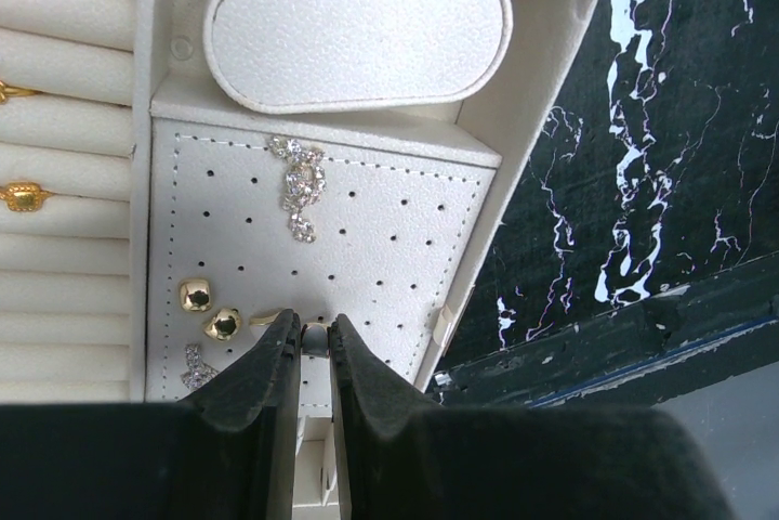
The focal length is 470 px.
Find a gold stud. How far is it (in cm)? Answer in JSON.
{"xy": [223, 325], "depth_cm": 15.0}
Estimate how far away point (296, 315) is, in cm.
13.8
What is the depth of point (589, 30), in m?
0.200
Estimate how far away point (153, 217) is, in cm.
13.0
